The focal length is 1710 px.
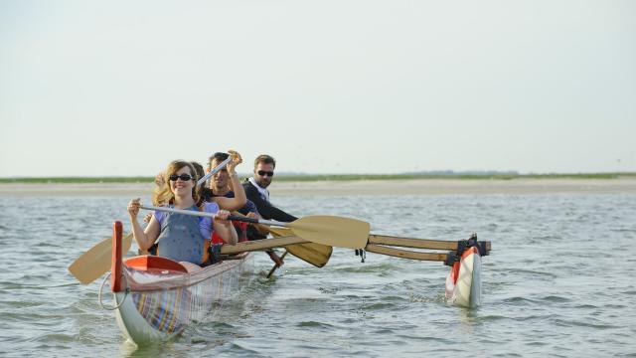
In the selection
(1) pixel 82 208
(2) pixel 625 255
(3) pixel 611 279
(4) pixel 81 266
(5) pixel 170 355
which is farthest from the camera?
(1) pixel 82 208

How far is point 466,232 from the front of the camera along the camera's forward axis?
41.1 meters

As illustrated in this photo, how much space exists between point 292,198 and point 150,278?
6412 centimetres

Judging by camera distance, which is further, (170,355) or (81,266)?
(81,266)

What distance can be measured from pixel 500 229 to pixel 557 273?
17.0m

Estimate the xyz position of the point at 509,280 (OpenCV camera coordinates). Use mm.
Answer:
(2742, 1460, 24531)

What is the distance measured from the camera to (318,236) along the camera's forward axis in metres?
19.7

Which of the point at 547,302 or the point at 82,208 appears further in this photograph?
the point at 82,208

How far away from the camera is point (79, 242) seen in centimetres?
3847

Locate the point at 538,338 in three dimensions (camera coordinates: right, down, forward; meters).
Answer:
(2.13, 1.54, 16.56)

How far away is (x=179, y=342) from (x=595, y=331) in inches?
169

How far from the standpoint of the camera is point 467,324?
18.0 m

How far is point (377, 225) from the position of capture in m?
46.3

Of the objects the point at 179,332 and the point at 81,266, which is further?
the point at 81,266

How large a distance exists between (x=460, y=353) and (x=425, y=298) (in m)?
6.13

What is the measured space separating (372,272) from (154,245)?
1000cm

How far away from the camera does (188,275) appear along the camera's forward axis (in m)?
15.7

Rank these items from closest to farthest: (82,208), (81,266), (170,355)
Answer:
1. (170,355)
2. (81,266)
3. (82,208)

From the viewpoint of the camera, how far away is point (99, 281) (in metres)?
25.0

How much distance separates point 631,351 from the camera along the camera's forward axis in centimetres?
1537

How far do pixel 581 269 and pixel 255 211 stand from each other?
687 centimetres

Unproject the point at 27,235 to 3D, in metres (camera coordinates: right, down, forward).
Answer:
(-7.19, 1.39, 42.31)

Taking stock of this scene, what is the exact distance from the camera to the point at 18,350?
51.9 ft
